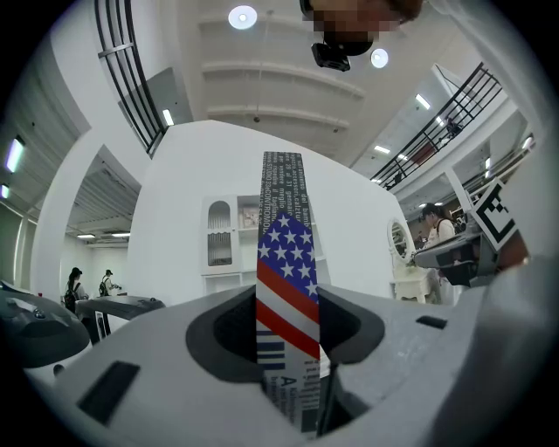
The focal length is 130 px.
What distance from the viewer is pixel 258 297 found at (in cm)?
8.7

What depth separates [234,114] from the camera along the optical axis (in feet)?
10.739

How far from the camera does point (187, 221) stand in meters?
1.113

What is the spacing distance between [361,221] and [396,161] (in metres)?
3.698

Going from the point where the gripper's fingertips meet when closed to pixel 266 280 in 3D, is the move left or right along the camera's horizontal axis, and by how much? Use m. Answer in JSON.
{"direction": "left", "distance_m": 0.019}

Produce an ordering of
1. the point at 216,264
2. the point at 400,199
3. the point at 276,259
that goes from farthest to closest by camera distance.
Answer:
the point at 400,199 > the point at 216,264 > the point at 276,259

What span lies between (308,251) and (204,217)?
3.498ft

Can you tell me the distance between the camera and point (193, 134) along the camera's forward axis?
1.565 metres

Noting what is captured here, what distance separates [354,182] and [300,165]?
2.106m

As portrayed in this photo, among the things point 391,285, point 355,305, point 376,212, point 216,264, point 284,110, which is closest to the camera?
point 355,305

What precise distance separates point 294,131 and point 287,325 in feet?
17.292

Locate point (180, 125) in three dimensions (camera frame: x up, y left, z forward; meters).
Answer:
(1.657, 1.732, 1.622)

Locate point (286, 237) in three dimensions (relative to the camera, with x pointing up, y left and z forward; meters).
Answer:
(-0.013, -0.004, 0.101)

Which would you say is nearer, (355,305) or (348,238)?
(355,305)

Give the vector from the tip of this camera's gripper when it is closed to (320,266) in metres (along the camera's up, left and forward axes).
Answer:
(-0.361, -0.347, 1.037)

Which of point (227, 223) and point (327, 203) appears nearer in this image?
point (227, 223)

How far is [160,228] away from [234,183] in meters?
0.901

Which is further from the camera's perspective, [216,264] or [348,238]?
[348,238]

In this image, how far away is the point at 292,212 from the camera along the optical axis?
10.7 centimetres

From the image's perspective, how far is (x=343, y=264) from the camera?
1.280 metres

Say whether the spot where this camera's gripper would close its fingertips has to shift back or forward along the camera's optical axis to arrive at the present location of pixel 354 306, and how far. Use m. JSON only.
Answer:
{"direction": "back", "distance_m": 0.045}

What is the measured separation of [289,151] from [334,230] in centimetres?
126.7

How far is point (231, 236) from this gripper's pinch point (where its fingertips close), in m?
0.927

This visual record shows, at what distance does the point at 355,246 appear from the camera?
1.402 meters

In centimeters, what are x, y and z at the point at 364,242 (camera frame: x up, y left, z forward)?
(-25.5, -102.4, 145.7)

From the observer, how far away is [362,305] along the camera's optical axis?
6.4 centimetres

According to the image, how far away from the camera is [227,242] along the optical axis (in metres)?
0.934
